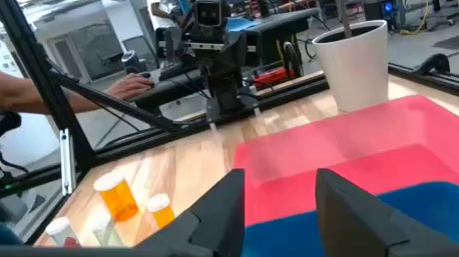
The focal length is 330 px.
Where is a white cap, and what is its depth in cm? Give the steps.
Pixel: (60, 224)
Edge pixels: (46, 232), (68, 219)
Size in pixels = sqrt((68 - 46)^2 + (232 - 219)^2) = 26 px
Real size ≈ 3.3 cm
Distance from the camera = focal length * real size / size in pixels = 330 * 3.3 / 26 = 41.9 cm
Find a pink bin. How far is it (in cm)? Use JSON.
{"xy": [396, 145], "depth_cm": 46.5}
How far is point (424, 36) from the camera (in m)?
4.20
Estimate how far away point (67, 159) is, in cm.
76.9
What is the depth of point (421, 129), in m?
0.45
